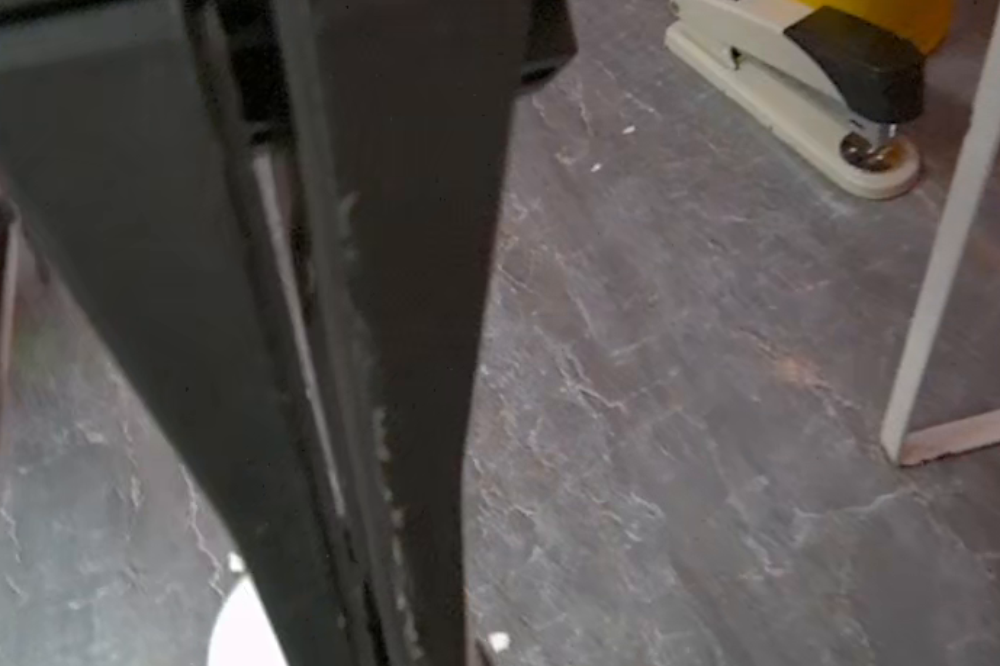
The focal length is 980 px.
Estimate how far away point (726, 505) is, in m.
0.381
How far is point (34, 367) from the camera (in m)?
0.501
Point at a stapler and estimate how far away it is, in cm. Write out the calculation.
Position in the image: (801, 77)
Edges: (764, 124), (846, 13)
Size in the image = sqrt((846 - 764)**2 + (124 - 13)**2) = 138 px
Actual size ~ 6.1 cm
Depth = focal length * actual size / size in the image = 980 * 6.1 / 138 = 43.3 cm
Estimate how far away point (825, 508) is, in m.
0.371
